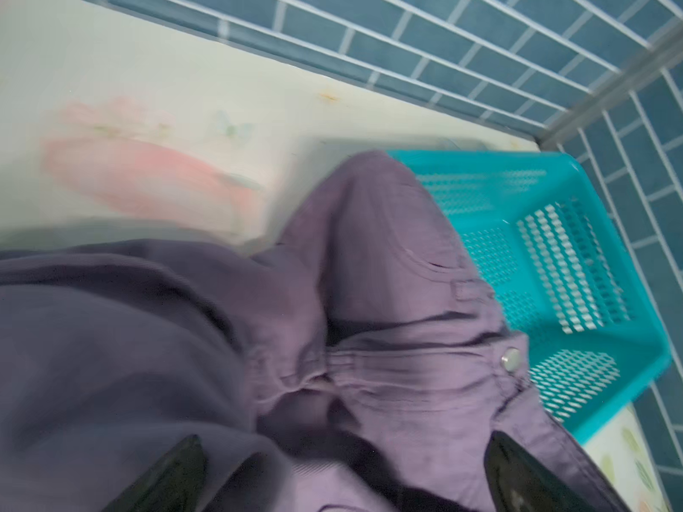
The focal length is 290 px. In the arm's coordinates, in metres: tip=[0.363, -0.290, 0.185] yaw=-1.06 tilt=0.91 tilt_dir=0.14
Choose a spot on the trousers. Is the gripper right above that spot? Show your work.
Trousers: at (386, 266)
Spot straight below the gripper: (254, 410)
Error right in the picture ≈ 0.065 m
Error up in the picture ≈ 0.091 m
Picture right, in the arm's axes = (cos(yaw), sin(yaw)) = (cos(-1.06), sin(-1.06)) = (0.489, -0.872)
Picture up, in the arm's axes = (-sin(yaw), cos(yaw)) = (0.872, 0.489)
Move = error right × picture right + error up × picture up = 0.065 × (0.489, -0.872) + 0.091 × (0.872, 0.489) = (0.111, -0.012) m
New position = tip + move = (0.363, -0.290) + (0.111, -0.012) = (0.474, -0.302) m
Distance to move = √(0.111² + (-0.012)²) = 0.112 m
Lined up (within 0.02 m)? 0.112 ≥ 0.02, so no
